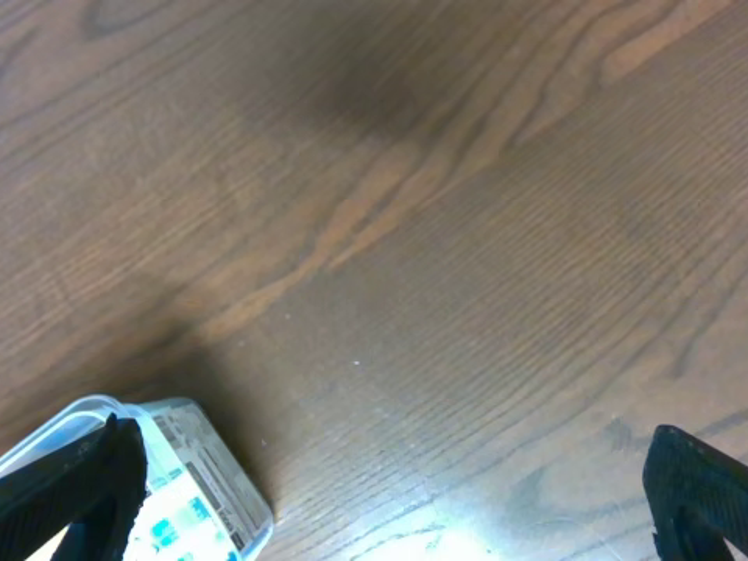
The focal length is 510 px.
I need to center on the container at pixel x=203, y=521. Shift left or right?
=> left
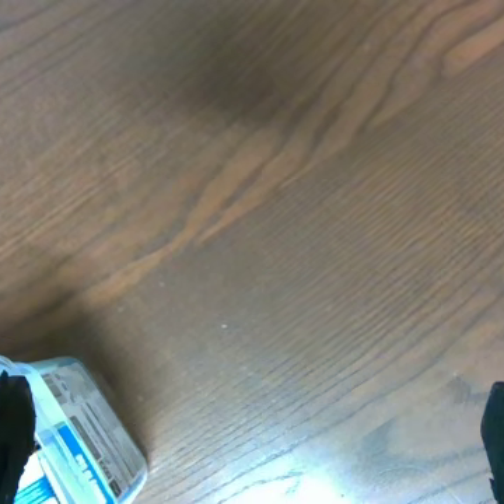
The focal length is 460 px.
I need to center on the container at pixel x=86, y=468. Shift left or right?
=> left
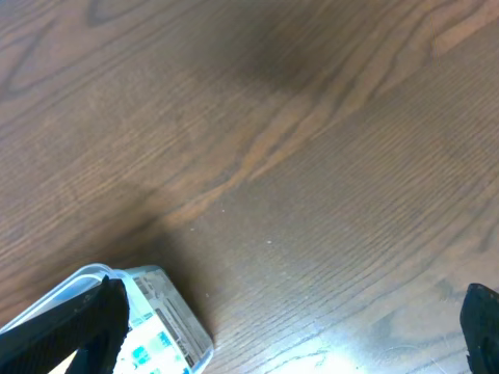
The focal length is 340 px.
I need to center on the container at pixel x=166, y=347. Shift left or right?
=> left
